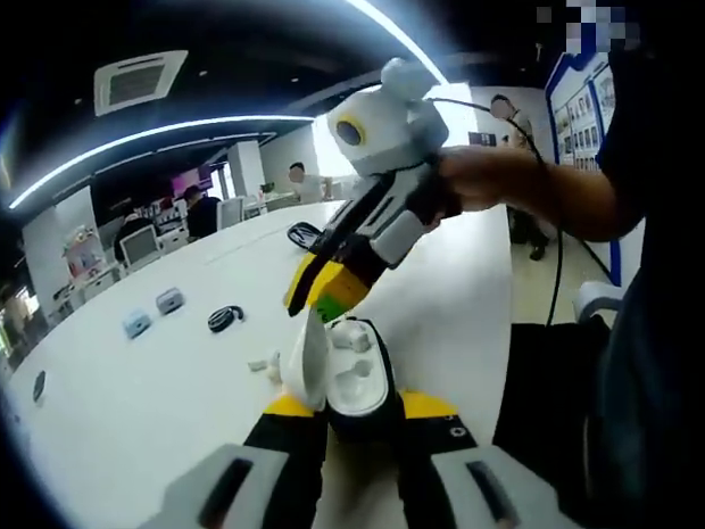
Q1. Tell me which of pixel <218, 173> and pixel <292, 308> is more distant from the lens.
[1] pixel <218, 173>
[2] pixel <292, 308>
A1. [1]

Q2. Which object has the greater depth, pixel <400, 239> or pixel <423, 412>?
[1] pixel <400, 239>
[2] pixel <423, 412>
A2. [1]

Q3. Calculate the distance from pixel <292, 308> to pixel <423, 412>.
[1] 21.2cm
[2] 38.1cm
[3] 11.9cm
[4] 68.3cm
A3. [3]

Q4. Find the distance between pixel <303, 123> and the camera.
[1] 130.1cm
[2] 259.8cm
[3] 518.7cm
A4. [3]

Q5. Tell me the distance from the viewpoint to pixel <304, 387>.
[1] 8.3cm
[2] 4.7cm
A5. [1]

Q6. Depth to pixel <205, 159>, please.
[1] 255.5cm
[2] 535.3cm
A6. [2]

